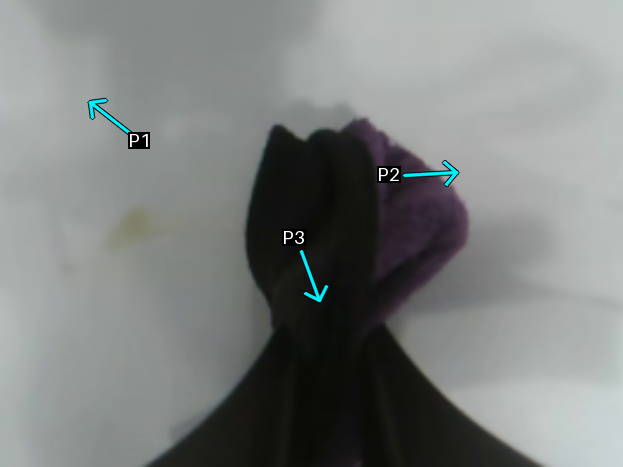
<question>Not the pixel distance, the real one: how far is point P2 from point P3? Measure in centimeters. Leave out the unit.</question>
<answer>5</answer>
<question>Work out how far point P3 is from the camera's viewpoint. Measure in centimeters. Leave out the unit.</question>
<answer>10</answer>
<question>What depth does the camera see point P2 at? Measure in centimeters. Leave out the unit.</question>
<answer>13</answer>
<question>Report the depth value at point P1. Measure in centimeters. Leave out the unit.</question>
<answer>16</answer>
